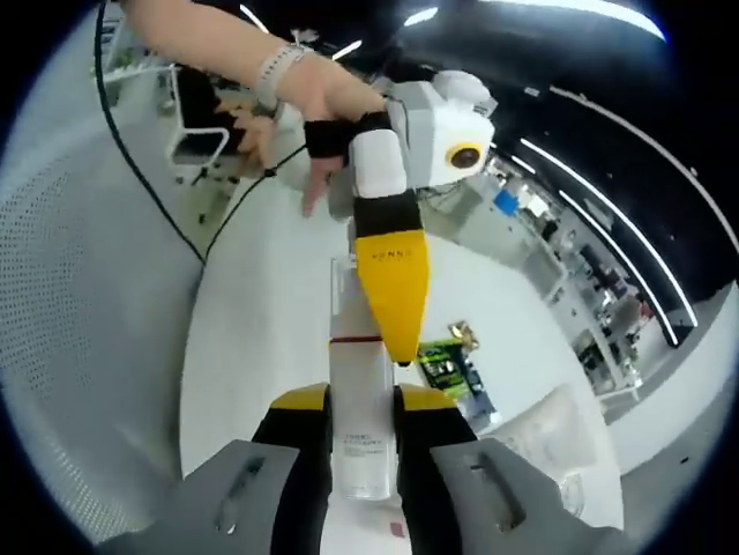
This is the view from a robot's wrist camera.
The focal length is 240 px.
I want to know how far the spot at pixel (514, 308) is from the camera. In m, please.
Around 0.631m.
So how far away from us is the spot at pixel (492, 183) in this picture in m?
2.716m or so.
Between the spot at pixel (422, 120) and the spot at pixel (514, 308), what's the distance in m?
That's roughly 0.679m.
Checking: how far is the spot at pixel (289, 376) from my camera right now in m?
Estimated at 0.222m.
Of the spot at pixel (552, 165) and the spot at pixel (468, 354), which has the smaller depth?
The spot at pixel (468, 354) is closer to the camera.
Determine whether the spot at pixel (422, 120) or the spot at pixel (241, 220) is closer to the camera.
The closer one is the spot at pixel (422, 120).
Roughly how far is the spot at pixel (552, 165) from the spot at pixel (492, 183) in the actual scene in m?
About 1.948m, straight-line.
